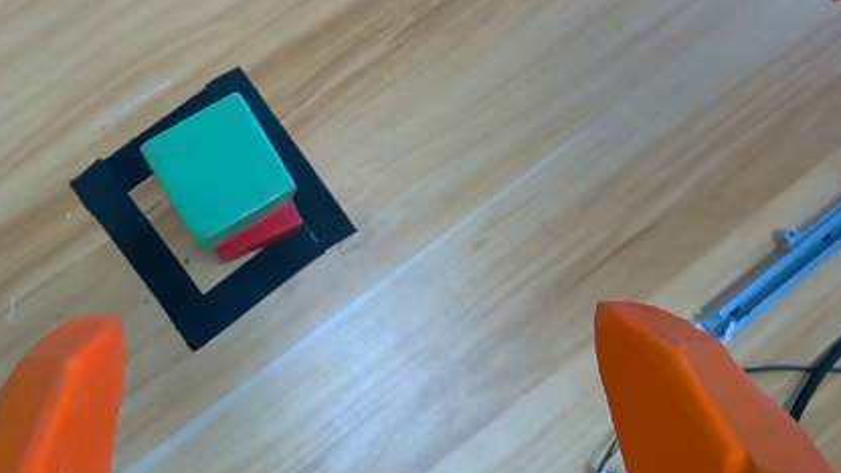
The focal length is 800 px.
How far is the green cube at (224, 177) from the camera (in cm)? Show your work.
True size ~ 5.0 cm
Endpoints: (188, 117), (252, 225)
Size in the image = sqrt((252 - 188)**2 + (225 - 117)**2) = 126 px
Depth = focal length * true size / size in the image = 800 * 5.0 / 126 = 31.7 cm
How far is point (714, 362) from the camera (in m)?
0.109
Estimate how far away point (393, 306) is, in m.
0.404
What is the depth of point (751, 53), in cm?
42.9
